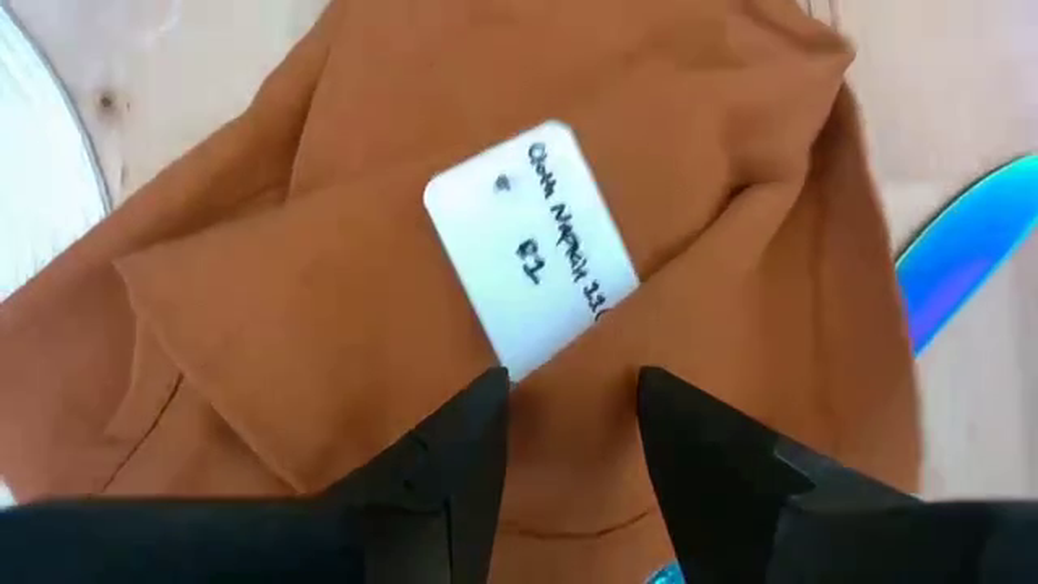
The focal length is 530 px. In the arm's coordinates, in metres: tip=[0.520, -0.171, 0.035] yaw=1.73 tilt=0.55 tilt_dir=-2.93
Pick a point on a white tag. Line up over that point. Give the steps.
White tag: at (531, 245)
Spot straight below the gripper: (572, 384)
Error right in the picture ≈ -0.009 m
Error up in the picture ≈ 0.030 m
Picture right, in the arm's axes = (cos(yaw), sin(yaw)) = (cos(1.73), sin(1.73)) = (-0.159, 0.987)
Picture up, in the arm's axes = (-sin(yaw), cos(yaw)) = (-0.987, -0.159)
Move = error right * picture right + error up * picture up = -0.009 * (-0.159, 0.987) + 0.030 * (-0.987, -0.159) = (-0.028, -0.014) m
New position = tip + move = (0.520, -0.171) + (-0.028, -0.014) = (0.492, -0.185) m
Distance to move = sqrt((-0.028)^2 + (-0.014)^2) = 0.031 m
Lined up already (within 0.02 m)? 0.031 >= 0.02, so no
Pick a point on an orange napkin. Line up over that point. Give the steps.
Orange napkin: at (325, 292)
Spot straight below the gripper: (572, 384)
Error right in the picture ≈ -0.055 m
Error up in the picture ≈ 0.020 m
Picture right, in the arm's axes = (cos(yaw), sin(yaw)) = (cos(1.73), sin(1.73)) = (-0.159, 0.987)
Picture up, in the arm's axes = (-sin(yaw), cos(yaw)) = (-0.987, -0.159)
Move = error right * picture right + error up * picture up = -0.055 * (-0.159, 0.987) + 0.020 * (-0.987, -0.159) = (-0.011, -0.057) m
New position = tip + move = (0.520, -0.171) + (-0.011, -0.057) = (0.509, -0.228) m
Distance to move = sqrt((-0.011)^2 + (-0.057)^2) = 0.058 m
Lined up already (within 0.02 m)? 0.058 >= 0.02, so no
